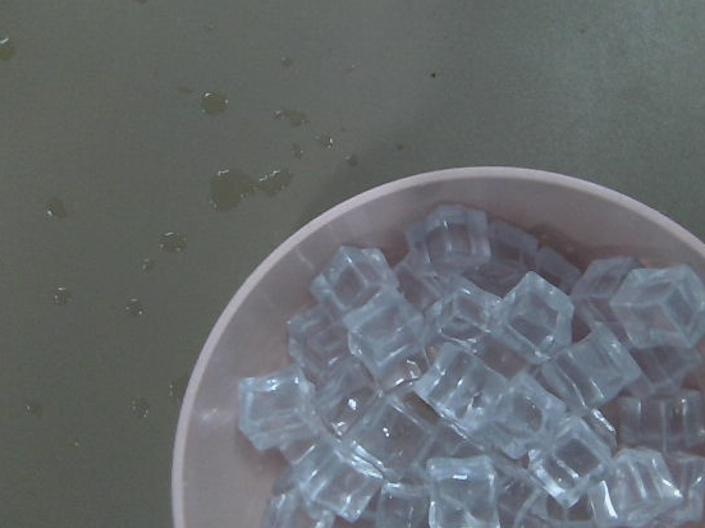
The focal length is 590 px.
The real width of the ice at (x=663, y=306) is roughly 29 mm.
